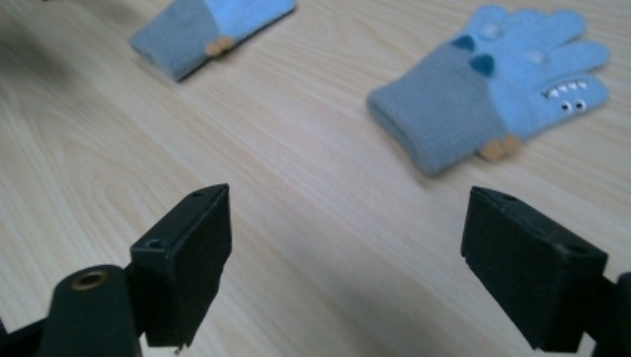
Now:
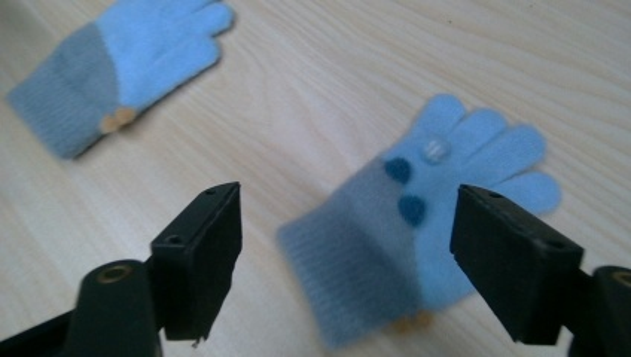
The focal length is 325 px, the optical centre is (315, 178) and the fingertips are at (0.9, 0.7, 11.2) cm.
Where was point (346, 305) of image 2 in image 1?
[441, 133]
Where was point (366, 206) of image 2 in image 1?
[441, 68]
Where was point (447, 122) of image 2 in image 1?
[495, 18]
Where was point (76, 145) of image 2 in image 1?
[186, 64]
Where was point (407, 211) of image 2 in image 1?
[478, 65]
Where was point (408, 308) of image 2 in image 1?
[496, 132]
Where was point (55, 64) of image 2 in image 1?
[167, 16]
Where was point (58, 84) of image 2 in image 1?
[170, 26]
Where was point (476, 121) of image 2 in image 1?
[520, 15]
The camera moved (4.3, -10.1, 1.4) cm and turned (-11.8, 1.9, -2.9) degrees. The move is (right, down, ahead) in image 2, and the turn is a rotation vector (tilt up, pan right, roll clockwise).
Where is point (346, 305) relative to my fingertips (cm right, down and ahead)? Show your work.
Match in image 1: (441, 133)
Lens distortion: small
Without the rotation = (441, 133) rotated by (11.8, -1.9, 2.9) degrees = (439, 69)
Parallax in y = 69 - 305 = -236 px
Pixels from centre = 69 - 178 = -109 px
Depth = (focal length * move down - pixels from centre * move ahead) / parallax = (325 * (-10.1) - (-109) * 1.4) / (-236) = (-3282.5 - (-152.6)) / (-236) = -3129.9 / (-236) = 13.3 cm
Right of the camera = (x - centre x) * depth / focal length = (346 - 315) * 13.3 / 325 = 1.3 cm
Down from the camera = (y - centre y) * depth / focal length = (305 - 178) * 13.3 / 325 = 5.2 cm
From the fingertips = (right, down, depth) - fingertips = (1.3, 5.2, 13.3) - (0.9, 0.7, 11.2) = (0.4, 4.5, 2.1) cm
Between the fingers? no
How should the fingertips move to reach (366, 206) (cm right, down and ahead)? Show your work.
Match in image 1: (441, 68)
Lens distortion: small
Without the rotation = (441, 68) rotated by (11.8, -1.9, 2.9) degrees = (448, -4)
Parallax in y = -4 - 206 = -210 px
Pixels from centre = -4 - 178 = -182 px
Depth = (focal length * move down - pixels from centre * move ahead) / parallax = (325 * (-10.1) - (-182) * 1.4) / (-210) = (-3282.5 - (-254.8)) / (-210) = -3027.7 / (-210) = 14.4 cm
Right of the camera = (x - centre x) * depth / focal length = (366 - 315) * 14.4 / 325 = 2.3 cm
Down from the camera = (y - centre y) * depth / focal length = (206 - 178) * 14.4 / 325 = 1.2 cm
From the fingertips = (right, down, depth) - fingertips = (2.3, 1.2, 14.4) - (0.9, 0.7, 11.2) = (1.4, 0.5, 3.2) cm
Between the fingers? no
